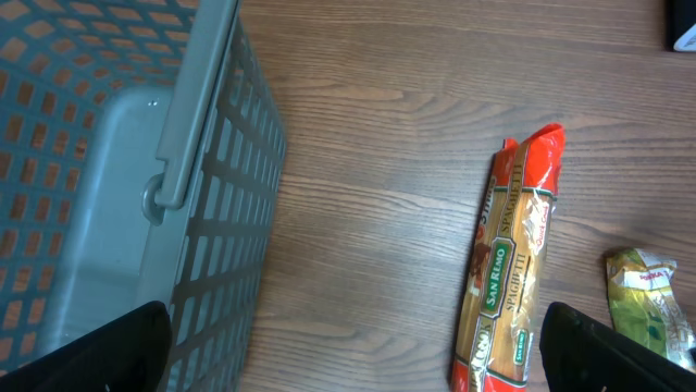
How much more must the gripper move forward for its fingers to be level with the grey basket at (144, 139)?
35.9 cm

How much more must the gripper move forward for its fingers to be level with the green packet at (648, 317)?
18.4 cm

Compute the lateral displacement of the grey basket at (144, 139) from the center of the fingertips.
26.1 cm to the left

In this picture, the green packet at (648, 317) is left of the gripper or right?
right

